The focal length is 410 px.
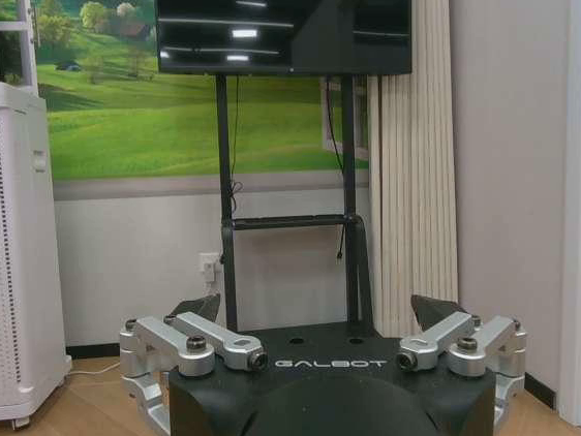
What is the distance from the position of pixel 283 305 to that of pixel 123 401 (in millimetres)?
750

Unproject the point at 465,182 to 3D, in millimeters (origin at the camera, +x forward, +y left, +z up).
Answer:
(1710, -748, 153)

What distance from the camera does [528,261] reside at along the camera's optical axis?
1397 mm

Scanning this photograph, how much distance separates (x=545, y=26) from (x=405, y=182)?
726 millimetres

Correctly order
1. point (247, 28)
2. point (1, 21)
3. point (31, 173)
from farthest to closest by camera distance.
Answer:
point (1, 21)
point (247, 28)
point (31, 173)

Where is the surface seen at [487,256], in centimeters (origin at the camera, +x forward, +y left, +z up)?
(161.7, -79.4, -15.6)

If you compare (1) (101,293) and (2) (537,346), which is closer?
(2) (537,346)

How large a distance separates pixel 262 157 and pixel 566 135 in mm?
1115

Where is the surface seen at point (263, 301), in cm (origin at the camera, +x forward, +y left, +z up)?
(185.4, 12.4, -37.9)

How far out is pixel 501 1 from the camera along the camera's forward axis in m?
1.414

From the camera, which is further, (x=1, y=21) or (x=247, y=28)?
(x=1, y=21)

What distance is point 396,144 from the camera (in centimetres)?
168.8

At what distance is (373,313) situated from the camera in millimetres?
1801

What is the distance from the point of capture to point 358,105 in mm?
1771

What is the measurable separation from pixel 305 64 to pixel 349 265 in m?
0.847

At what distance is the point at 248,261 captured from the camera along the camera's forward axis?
1.823 meters

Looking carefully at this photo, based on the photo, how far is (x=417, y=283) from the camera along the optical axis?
1.774m

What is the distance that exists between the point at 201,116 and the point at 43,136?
59.1cm

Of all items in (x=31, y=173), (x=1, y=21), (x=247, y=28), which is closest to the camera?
(x=31, y=173)

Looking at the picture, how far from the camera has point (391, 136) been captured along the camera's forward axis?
1.683 meters

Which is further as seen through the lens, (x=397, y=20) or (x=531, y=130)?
(x=397, y=20)

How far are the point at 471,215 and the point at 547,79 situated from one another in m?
0.617

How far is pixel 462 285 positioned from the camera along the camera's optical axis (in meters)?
1.793
